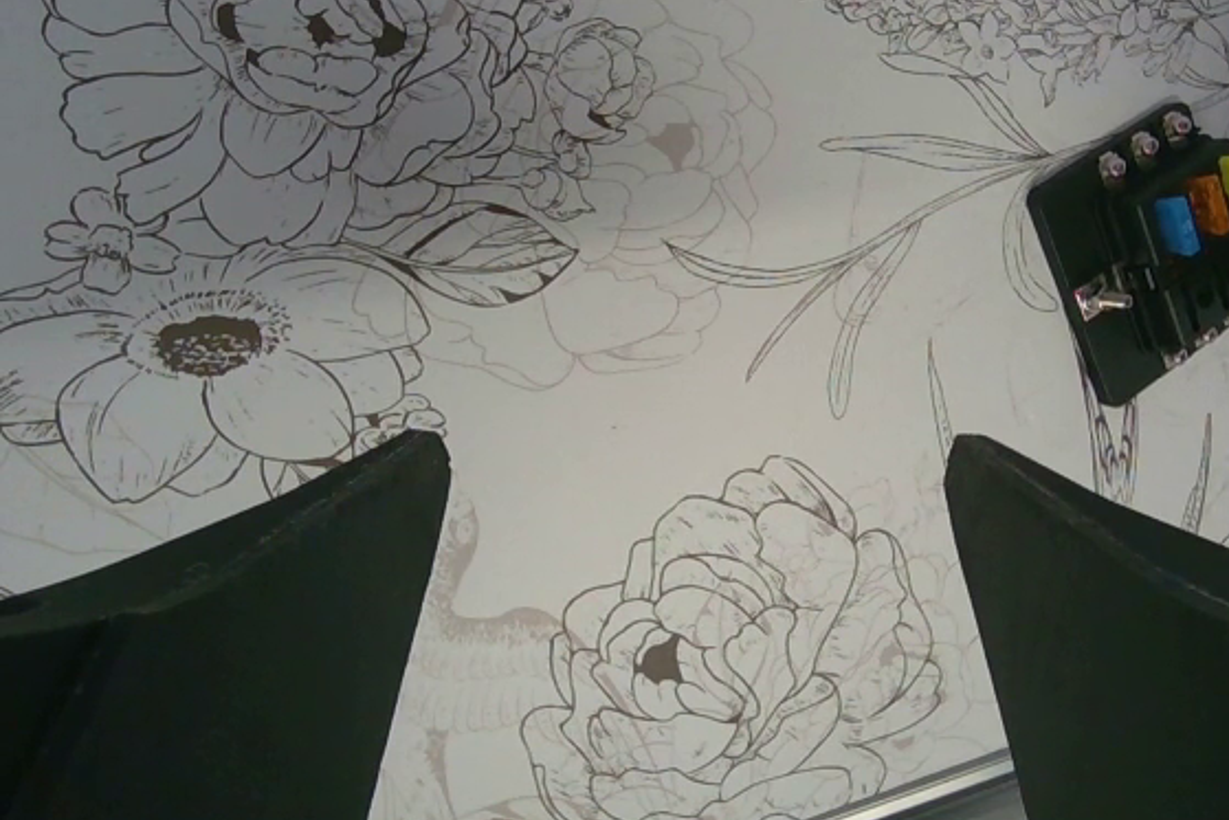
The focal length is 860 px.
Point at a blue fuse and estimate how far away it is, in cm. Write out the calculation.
Position in the image: (1175, 212)
Edges: (1169, 199), (1185, 256)
Size in the image = √((1185 - 1169)² + (256 - 199)²) = 59 px
Physical size ≈ 1.9 cm
Depth = focal length · physical size / size in the image = 860 · 1.9 / 59 = 27.7 cm
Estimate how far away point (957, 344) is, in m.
0.281
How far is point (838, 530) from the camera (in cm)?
27.7
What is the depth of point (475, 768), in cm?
24.8
